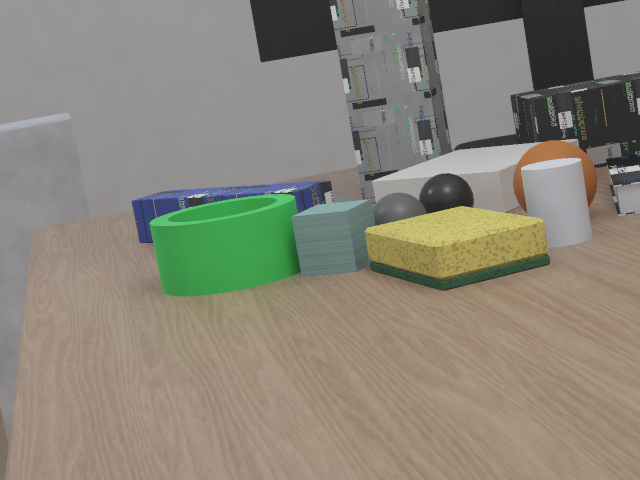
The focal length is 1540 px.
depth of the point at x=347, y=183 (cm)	147
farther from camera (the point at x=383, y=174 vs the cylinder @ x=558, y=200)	point at x=383, y=174
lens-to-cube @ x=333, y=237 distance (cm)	100
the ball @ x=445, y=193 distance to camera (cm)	109
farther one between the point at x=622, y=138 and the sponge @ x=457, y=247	point at x=622, y=138
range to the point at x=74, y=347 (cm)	92
